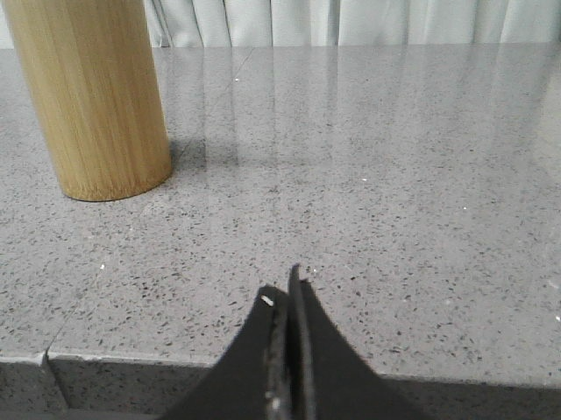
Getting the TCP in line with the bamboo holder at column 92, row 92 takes 11.5cm to the left and 4.0cm up.
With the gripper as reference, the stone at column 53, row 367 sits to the left.
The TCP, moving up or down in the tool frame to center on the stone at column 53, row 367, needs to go 6.2cm down.
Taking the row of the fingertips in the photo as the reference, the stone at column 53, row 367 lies below it.
